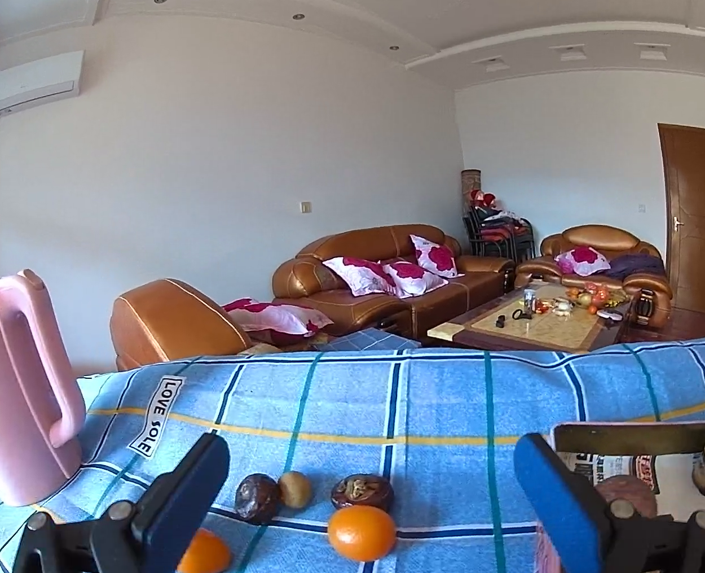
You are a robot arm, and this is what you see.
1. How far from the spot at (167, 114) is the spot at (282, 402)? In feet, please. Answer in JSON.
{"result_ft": 7.9}
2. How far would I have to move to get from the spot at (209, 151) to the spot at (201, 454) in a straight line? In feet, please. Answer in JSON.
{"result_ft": 8.2}
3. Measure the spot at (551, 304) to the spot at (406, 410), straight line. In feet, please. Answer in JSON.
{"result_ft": 5.6}
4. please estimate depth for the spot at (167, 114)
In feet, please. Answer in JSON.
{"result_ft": 6.3}
